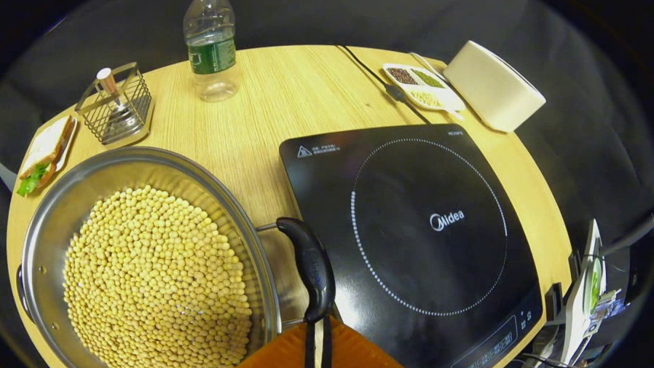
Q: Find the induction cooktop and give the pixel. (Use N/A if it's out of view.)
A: column 420, row 237
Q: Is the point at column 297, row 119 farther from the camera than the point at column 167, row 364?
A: Yes
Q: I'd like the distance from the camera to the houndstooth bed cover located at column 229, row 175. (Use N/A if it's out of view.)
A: N/A
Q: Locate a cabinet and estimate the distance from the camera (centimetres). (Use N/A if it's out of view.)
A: N/A
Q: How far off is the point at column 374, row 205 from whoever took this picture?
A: 18 cm
